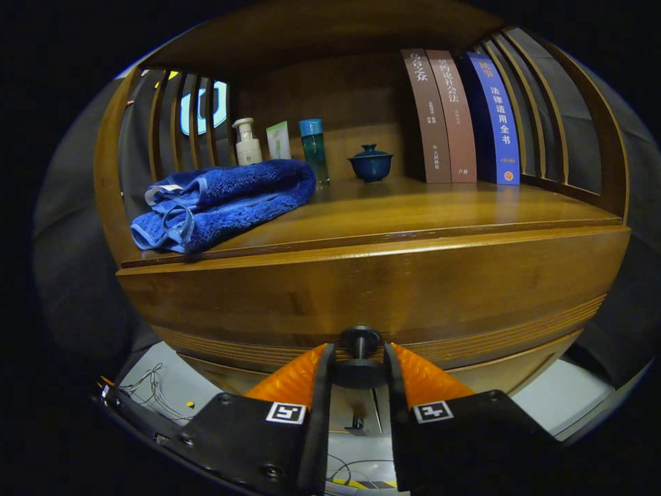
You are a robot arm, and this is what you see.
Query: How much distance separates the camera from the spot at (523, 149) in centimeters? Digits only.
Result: 21.4
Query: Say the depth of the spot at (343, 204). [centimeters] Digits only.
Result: 20.8
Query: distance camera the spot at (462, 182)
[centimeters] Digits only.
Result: 25.6
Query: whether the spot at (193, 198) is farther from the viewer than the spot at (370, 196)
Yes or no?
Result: No
